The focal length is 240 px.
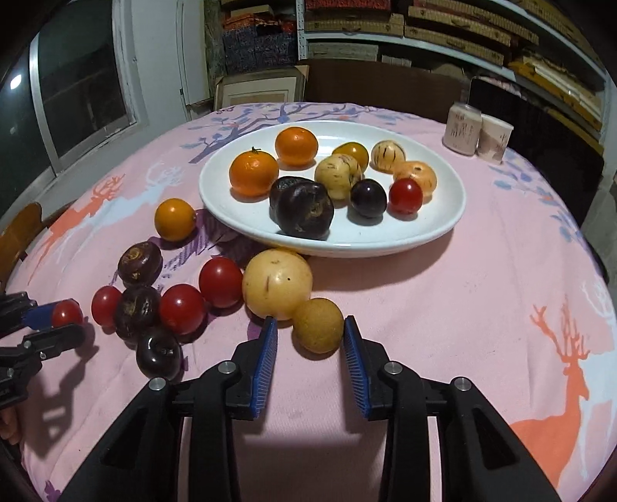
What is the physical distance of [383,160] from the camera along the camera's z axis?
0.236 meters

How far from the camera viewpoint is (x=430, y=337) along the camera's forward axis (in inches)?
5.00

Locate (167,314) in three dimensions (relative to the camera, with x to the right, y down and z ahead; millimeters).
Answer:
(-82, 29, 117)

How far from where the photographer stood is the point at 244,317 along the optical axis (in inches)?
5.63

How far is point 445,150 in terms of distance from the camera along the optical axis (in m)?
0.337

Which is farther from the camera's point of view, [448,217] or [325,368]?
[448,217]

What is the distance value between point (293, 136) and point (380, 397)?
0.798 ft

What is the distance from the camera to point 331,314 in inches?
4.59

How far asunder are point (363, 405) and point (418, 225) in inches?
6.13

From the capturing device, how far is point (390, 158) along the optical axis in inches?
9.12

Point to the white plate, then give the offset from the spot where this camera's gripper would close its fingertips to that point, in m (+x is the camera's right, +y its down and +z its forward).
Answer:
(444, 224), offset (0.091, -0.063, 0.014)

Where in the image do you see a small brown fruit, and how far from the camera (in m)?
(317, 324), 0.113 m

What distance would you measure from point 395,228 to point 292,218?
3.41 inches

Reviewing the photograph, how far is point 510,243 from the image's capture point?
0.178 m

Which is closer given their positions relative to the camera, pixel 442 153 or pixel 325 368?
pixel 325 368

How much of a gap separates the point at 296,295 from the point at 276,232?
6.7 centimetres

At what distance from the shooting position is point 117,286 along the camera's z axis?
15.5cm

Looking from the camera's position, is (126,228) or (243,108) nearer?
(126,228)

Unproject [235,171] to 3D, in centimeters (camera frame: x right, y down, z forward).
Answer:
(-6.7, -8.2, 19.3)
